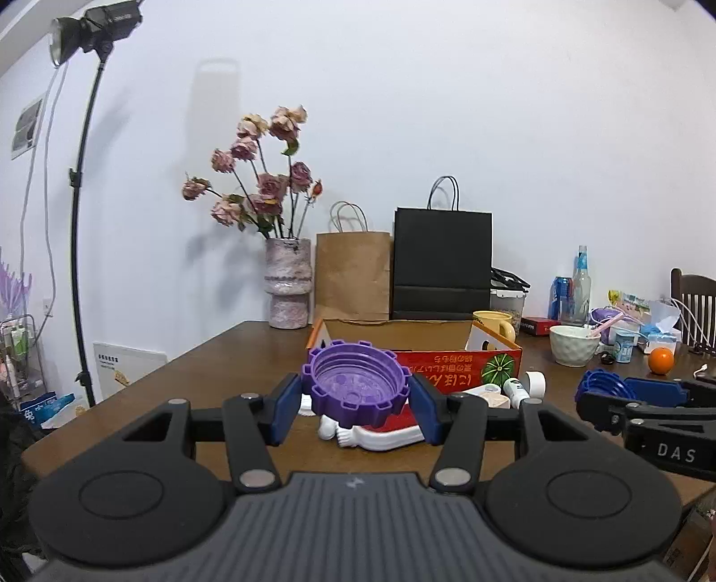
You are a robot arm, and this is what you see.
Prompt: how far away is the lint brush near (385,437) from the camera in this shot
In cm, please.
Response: approximately 32.6 cm

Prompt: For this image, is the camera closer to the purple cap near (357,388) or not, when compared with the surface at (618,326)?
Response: yes

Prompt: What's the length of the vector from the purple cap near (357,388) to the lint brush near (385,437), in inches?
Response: approximately 8.1 in

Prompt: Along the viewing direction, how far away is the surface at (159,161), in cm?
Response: approximately 96.6 cm

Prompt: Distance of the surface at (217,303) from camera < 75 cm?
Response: no

